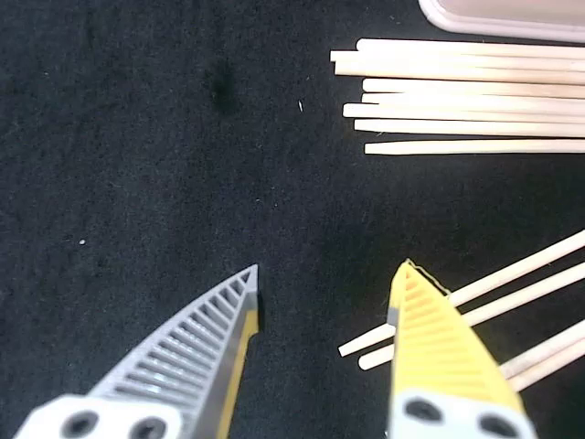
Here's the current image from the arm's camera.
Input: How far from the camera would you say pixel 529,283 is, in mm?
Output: Roughly 177 millimetres from the viewpoint.
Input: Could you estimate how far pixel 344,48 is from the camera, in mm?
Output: Depth: 191 millimetres.
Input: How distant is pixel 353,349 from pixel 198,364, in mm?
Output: approx 102 millimetres
